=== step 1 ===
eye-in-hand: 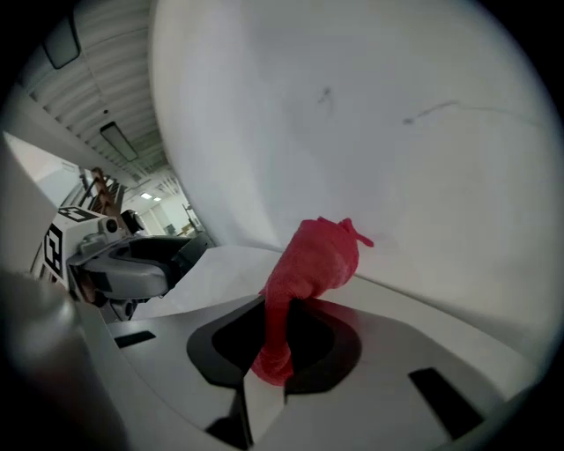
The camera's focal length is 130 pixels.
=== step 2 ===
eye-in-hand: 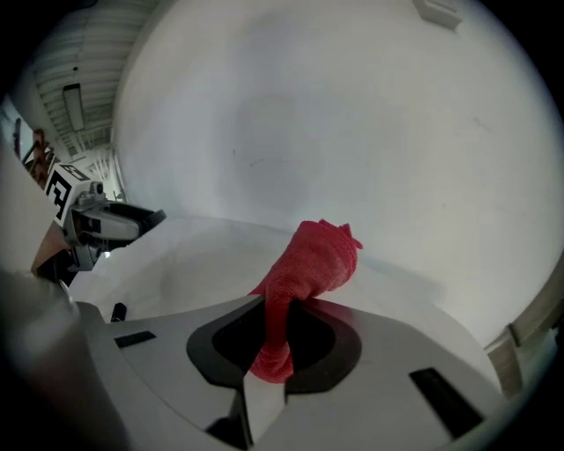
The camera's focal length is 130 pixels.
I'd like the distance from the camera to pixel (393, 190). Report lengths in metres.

0.199 m

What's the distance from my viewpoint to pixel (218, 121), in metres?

0.290 m

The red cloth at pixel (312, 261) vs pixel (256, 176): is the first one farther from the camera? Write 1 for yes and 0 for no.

0

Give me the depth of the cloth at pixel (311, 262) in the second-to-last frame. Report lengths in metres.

0.096 m

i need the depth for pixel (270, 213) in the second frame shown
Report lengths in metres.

0.357 m

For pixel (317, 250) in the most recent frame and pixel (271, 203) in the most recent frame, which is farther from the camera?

pixel (271, 203) in the most recent frame

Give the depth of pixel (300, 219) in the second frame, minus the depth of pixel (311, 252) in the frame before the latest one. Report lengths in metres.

0.223 m

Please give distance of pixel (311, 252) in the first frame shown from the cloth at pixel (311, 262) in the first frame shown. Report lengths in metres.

0.008 m

